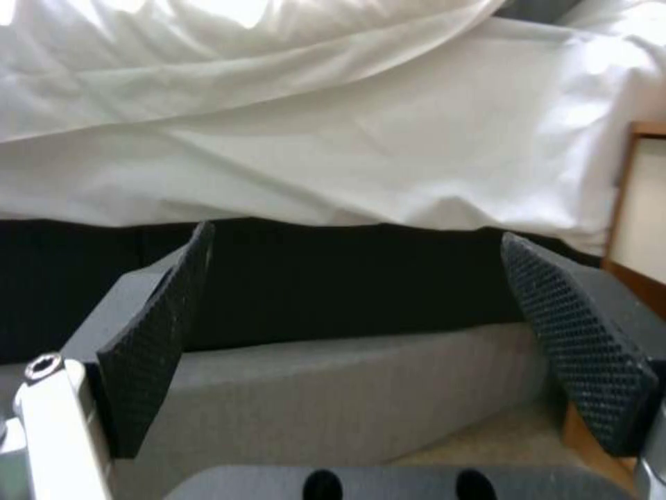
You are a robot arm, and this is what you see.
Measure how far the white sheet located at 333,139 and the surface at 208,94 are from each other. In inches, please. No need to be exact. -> ~5 inches.
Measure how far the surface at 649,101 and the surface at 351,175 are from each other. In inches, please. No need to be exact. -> ~17 inches.
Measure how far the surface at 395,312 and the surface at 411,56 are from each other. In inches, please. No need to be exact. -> ~10 inches.
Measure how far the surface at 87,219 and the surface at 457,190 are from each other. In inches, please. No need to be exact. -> ~16 inches.
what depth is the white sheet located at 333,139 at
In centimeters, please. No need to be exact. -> ~37 centimeters.
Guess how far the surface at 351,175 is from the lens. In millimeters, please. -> ~382 millimeters.
